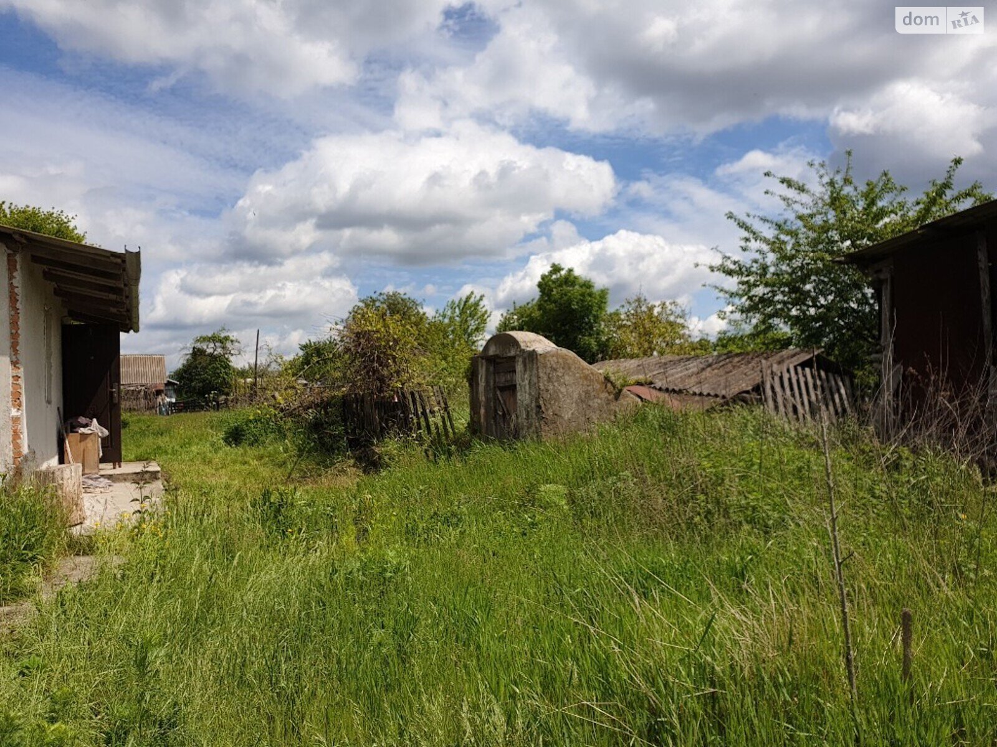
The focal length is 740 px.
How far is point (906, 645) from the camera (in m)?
2.44
